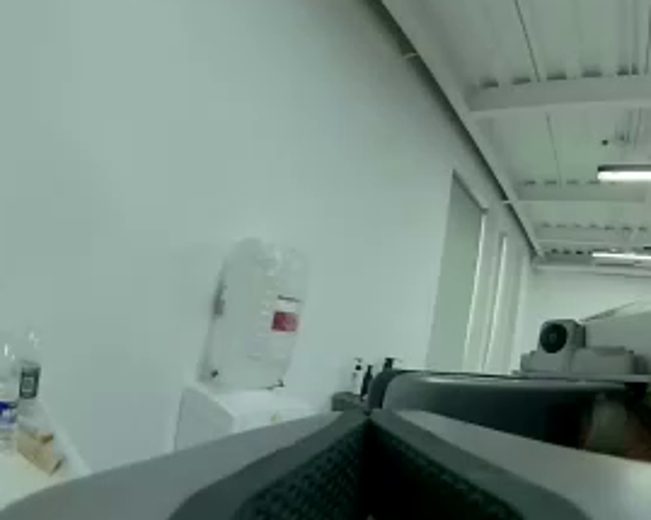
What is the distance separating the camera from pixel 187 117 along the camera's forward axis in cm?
105.8

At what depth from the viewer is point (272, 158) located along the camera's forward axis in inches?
52.59

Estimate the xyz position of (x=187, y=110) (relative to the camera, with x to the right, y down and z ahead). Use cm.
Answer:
(-43.5, -45.9, 105.3)

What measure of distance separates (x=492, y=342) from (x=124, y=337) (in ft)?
14.287

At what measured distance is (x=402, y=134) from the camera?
2125 mm

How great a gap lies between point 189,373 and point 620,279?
570.4 cm

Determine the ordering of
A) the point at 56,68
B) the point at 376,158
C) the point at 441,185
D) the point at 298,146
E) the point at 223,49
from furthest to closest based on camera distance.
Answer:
the point at 441,185, the point at 376,158, the point at 298,146, the point at 223,49, the point at 56,68

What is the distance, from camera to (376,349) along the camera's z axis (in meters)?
1.984

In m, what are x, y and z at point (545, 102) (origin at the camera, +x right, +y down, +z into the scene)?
(1.527, -1.094, 2.133)

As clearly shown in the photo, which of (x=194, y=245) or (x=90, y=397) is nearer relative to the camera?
(x=90, y=397)

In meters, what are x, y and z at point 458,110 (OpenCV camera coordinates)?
(0.994, -1.134, 2.493)

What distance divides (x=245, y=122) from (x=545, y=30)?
190.2cm

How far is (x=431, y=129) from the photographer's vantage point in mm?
2459

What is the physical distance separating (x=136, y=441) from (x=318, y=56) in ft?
5.297

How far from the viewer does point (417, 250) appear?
91.85 inches

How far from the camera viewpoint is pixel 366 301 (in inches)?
74.27

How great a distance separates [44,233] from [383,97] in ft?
5.736

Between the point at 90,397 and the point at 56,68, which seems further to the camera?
the point at 90,397

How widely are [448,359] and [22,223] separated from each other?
3338 mm

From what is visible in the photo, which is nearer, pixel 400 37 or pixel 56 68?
pixel 56 68

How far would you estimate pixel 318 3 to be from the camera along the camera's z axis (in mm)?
1445

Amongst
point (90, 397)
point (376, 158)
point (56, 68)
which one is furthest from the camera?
point (376, 158)

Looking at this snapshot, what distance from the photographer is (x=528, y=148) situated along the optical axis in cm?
308.1
